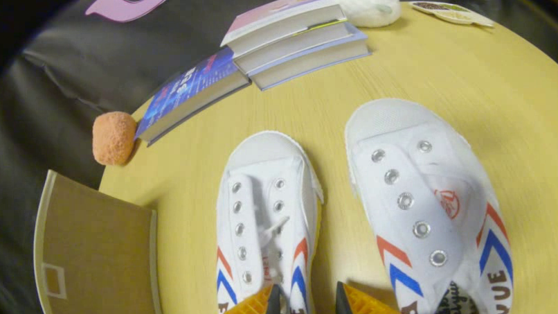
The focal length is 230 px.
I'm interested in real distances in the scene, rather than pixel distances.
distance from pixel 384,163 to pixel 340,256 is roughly 0.093 metres
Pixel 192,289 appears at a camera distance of 0.208 metres.
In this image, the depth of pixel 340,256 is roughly 0.161 metres.
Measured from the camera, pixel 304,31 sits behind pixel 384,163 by 0.120 metres.
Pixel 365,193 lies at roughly 0.141 metres from the camera.
